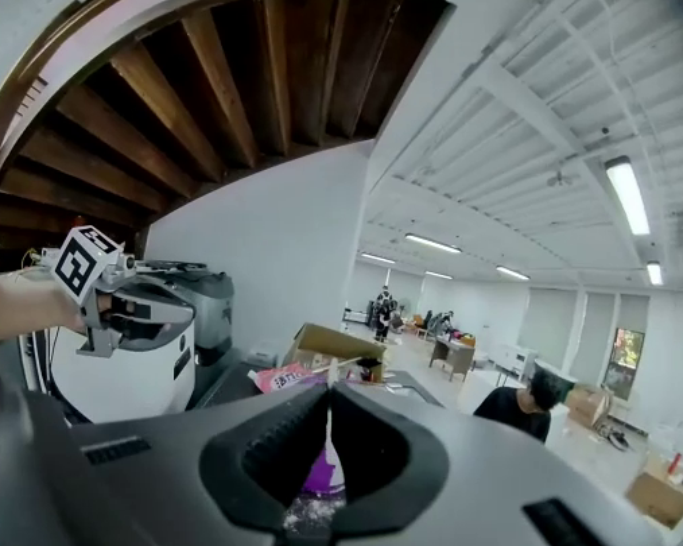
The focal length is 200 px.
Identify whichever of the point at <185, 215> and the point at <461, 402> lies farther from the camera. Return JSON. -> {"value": "point at <461, 402>"}
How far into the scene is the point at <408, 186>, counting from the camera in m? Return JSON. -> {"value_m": 2.39}
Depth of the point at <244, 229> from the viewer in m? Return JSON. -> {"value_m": 1.46}
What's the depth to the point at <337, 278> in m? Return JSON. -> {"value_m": 1.67}
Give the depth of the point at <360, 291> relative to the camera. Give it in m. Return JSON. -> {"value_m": 5.51}
